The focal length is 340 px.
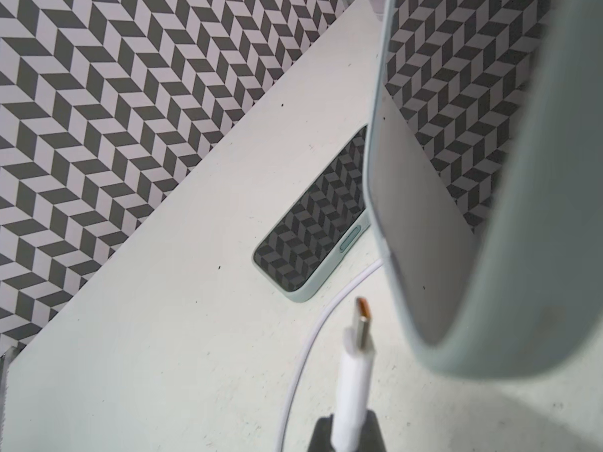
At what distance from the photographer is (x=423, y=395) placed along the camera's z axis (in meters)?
0.145

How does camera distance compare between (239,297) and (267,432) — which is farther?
(239,297)

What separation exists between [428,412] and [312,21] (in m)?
0.589

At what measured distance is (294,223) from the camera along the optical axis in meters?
0.243

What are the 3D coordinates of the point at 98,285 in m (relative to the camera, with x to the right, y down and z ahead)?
(-0.239, 0.066, 0.400)

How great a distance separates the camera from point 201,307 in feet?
0.899

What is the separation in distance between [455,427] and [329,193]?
15.3 centimetres

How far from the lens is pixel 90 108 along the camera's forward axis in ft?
1.388

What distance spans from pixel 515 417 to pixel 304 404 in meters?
0.098

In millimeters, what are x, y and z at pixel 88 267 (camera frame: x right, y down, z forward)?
(-294, 55, 469)

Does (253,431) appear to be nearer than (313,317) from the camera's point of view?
Yes

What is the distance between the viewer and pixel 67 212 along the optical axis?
43.7cm

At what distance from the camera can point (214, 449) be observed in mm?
191

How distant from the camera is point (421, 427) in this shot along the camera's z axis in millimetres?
138

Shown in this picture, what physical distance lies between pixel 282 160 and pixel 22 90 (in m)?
0.307

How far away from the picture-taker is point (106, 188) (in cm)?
45.5

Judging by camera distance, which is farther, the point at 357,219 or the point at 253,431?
the point at 357,219
